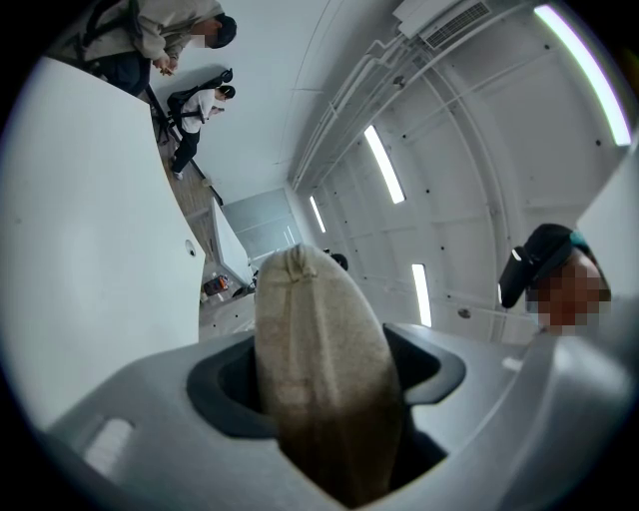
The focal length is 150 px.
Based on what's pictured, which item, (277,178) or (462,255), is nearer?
(462,255)

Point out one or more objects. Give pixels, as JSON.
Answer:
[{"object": "case", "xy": [320, 369]}]

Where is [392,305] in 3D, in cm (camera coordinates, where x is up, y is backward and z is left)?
(-159.2, -413.9, -196.5)

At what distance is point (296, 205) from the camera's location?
519.6 centimetres

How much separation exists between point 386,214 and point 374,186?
27.31 inches

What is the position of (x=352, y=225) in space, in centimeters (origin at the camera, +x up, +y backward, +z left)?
(85.7, -458.3, -81.1)

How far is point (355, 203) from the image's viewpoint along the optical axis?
401.7 centimetres

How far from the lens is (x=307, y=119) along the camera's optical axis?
248.7 centimetres

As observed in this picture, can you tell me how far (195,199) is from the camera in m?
2.090

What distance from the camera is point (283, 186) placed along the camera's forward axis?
5047 mm

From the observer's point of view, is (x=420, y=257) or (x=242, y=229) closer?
(x=420, y=257)

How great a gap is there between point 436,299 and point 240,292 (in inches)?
136.59

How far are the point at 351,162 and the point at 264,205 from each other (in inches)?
123.06

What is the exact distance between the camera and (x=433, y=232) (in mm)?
2325

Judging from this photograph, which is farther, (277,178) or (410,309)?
(277,178)

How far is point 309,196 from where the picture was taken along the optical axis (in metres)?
5.395

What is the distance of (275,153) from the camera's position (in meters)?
3.214

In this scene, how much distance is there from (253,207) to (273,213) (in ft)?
2.290
